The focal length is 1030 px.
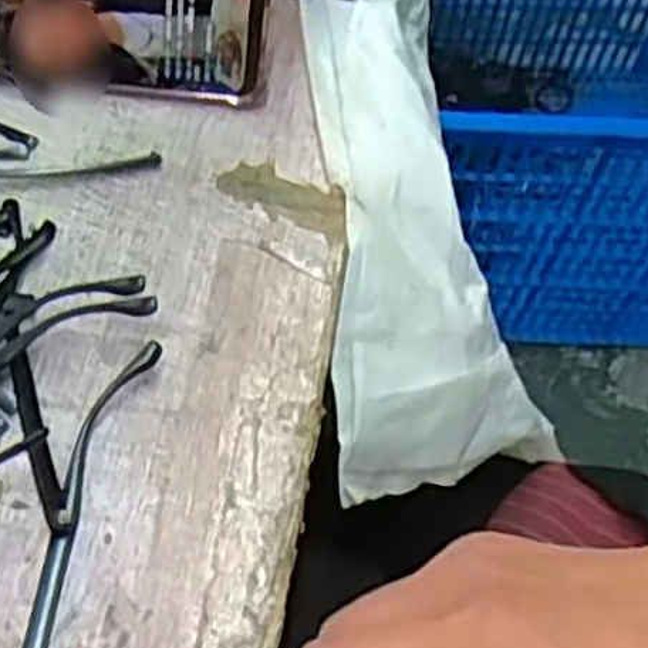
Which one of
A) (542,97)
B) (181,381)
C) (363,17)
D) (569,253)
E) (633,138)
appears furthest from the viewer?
(542,97)

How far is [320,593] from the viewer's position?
45.9 cm

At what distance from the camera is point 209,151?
460mm

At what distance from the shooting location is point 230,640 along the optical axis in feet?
1.145

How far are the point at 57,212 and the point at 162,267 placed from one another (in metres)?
0.054

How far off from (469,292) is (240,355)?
0.424 feet

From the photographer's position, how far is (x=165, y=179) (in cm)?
44.7

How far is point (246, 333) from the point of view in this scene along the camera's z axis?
1.351 feet

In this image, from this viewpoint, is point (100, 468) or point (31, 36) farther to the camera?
point (31, 36)

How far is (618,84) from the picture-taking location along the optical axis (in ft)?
5.099

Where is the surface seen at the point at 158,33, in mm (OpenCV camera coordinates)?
(-73, -128, 448)

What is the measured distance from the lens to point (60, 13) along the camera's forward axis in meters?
0.425

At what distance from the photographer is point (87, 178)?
44.1 centimetres

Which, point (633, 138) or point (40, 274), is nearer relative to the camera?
point (40, 274)

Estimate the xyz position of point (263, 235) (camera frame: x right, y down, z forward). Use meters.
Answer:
(-0.026, -0.038, 0.437)

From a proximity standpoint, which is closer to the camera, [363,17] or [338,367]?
[338,367]

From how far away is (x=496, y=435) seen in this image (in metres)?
0.501

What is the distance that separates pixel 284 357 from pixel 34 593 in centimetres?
13.0

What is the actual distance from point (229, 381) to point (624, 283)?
0.896 meters

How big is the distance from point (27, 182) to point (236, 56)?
0.354ft

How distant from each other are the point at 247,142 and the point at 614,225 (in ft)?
2.344

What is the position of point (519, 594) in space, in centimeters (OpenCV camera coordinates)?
(4.7, 6.6, 25.8)

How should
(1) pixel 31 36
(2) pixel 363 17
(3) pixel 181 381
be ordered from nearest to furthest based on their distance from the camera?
(3) pixel 181 381, (1) pixel 31 36, (2) pixel 363 17
